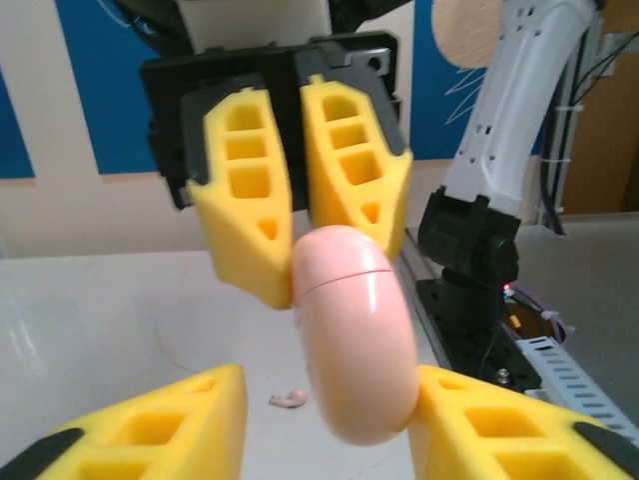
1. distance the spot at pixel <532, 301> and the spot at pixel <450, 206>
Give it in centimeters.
18.6 centimeters
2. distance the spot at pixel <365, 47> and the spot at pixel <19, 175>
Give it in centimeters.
75.3 centimeters
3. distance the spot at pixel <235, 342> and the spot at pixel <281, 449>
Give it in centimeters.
15.2 centimeters
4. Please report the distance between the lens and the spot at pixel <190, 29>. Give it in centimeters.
14.2 centimeters
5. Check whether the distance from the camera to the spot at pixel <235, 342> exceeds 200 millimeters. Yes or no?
Yes
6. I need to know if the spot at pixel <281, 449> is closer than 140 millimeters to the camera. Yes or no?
No
